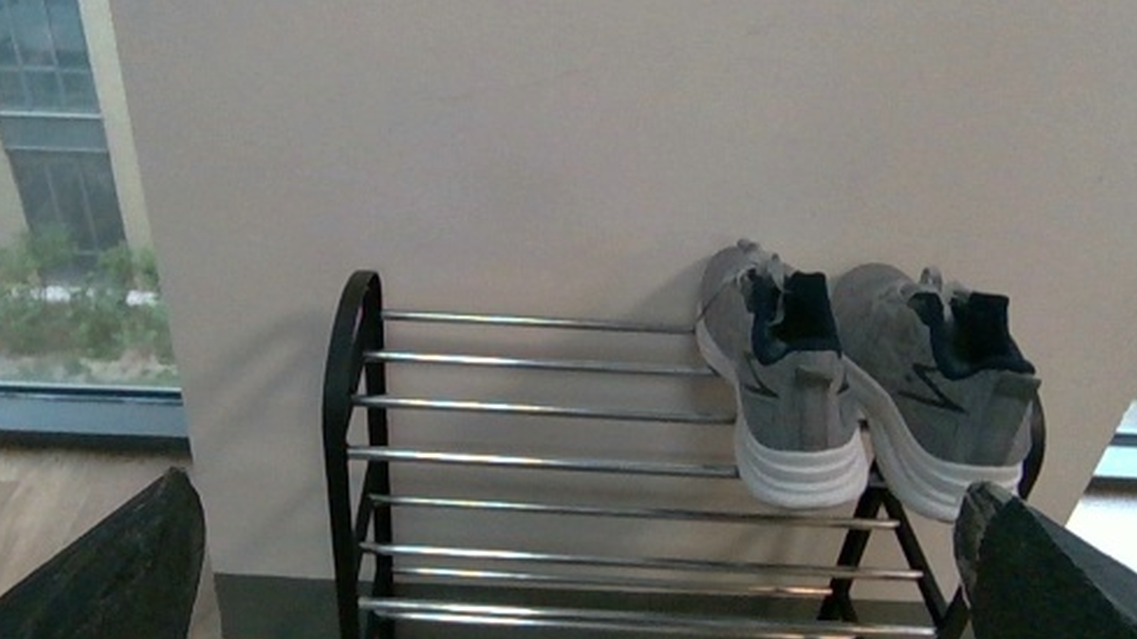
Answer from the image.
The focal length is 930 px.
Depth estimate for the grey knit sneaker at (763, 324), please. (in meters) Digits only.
0.615

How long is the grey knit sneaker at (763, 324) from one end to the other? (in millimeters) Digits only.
206

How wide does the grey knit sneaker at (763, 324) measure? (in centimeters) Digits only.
7.6

